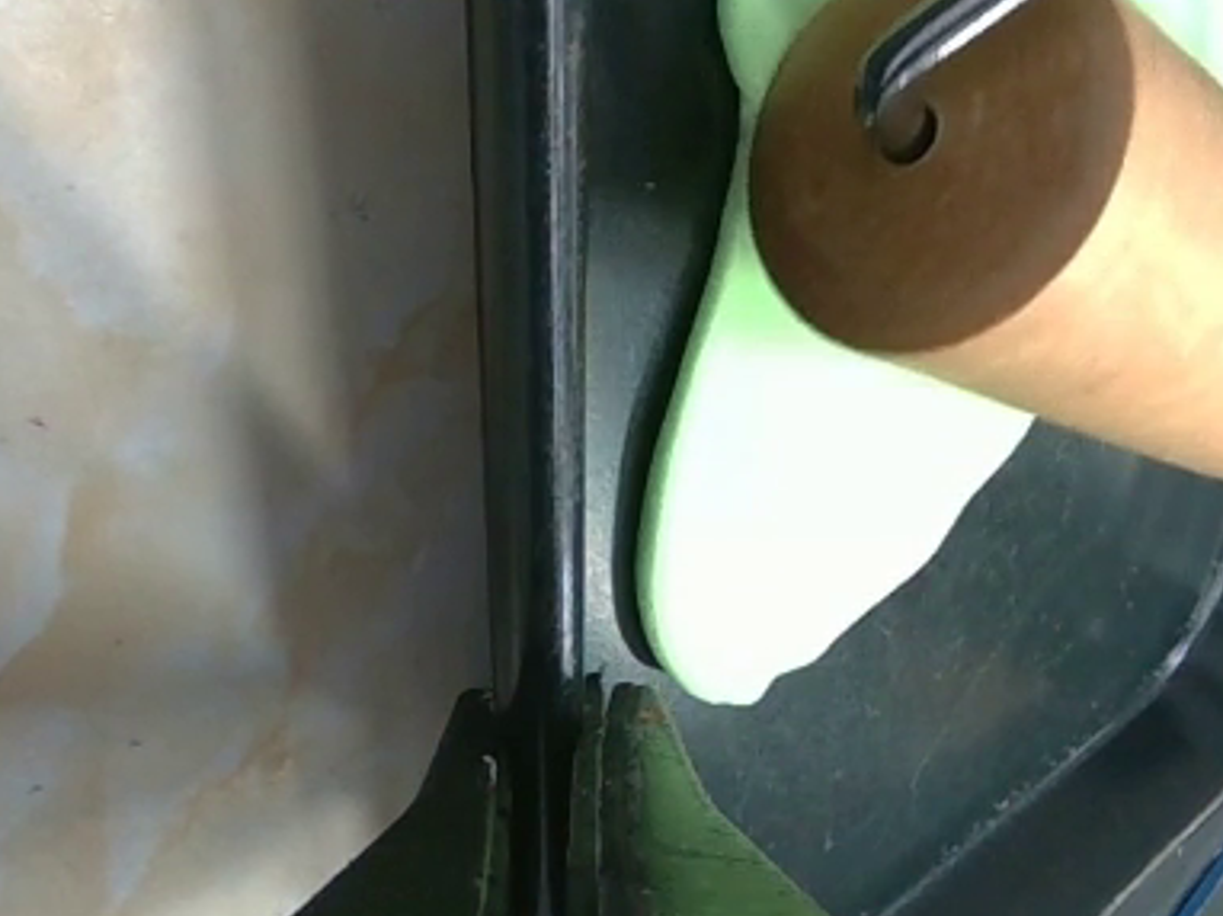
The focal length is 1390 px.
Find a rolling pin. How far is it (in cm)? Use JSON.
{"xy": [1090, 251], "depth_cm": 12.0}
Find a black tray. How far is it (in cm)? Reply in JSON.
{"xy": [994, 779], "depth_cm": 27.1}
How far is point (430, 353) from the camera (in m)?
0.13
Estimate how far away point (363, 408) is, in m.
0.13
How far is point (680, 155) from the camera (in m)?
0.14
